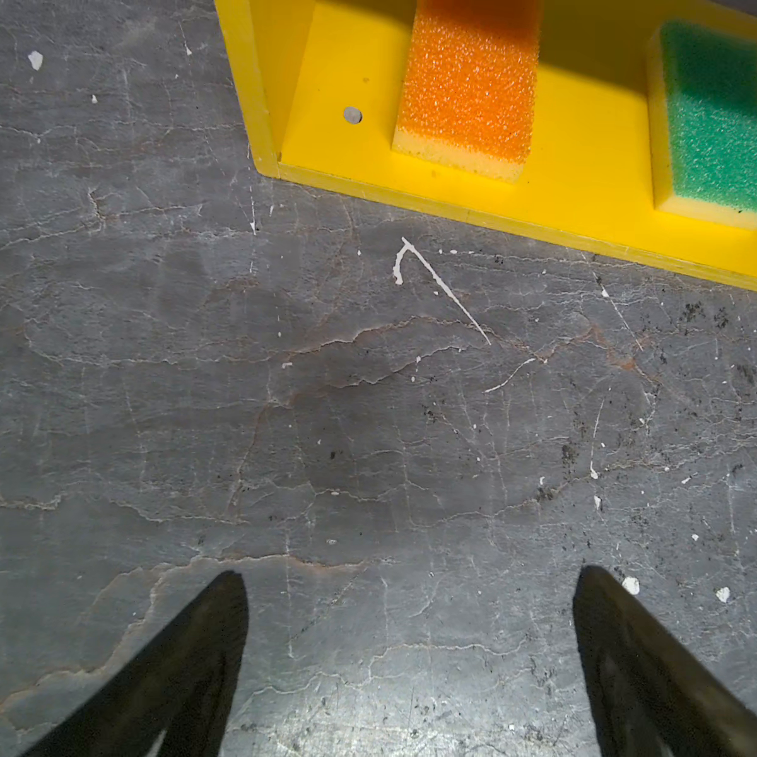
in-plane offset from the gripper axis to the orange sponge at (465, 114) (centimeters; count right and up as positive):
(3.0, 9.5)
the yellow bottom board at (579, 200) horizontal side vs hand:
right
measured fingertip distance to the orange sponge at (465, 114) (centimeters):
20.7
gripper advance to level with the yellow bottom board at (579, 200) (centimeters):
18.6
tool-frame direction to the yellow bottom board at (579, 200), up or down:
up
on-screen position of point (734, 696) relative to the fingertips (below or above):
below
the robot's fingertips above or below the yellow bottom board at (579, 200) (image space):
below
